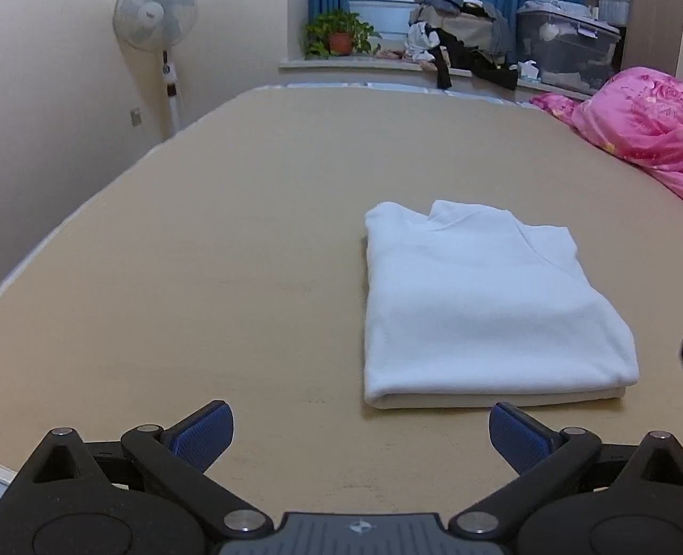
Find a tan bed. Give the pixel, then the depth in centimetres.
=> (214, 231), 53.9cm
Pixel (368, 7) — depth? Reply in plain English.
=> 238.7cm or so.
